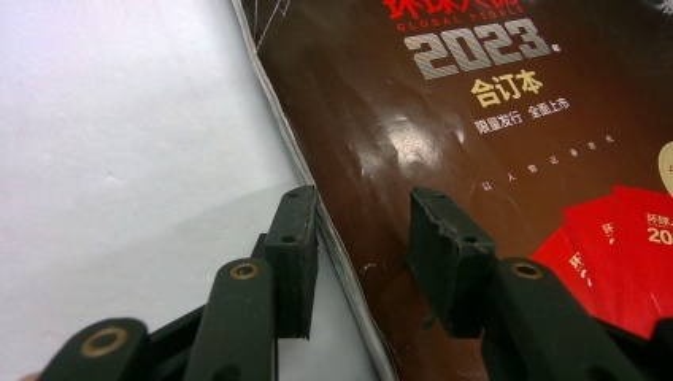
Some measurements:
Comparing point <611, 45> and point <486, 235>, the more distant object is point <611, 45>.
Between point <373, 321> and point <486, 235>, the distance is 0.037 m.
By my estimate, point <648, 129> is 0.168 m from the camera.
The camera is separated from point <402, 346> by 0.090 m.
The 3D distance between point <611, 45> and point <34, 59> comes to 0.255 m.
The distance of point <186, 15> from point <402, 346> is about 0.136 m.
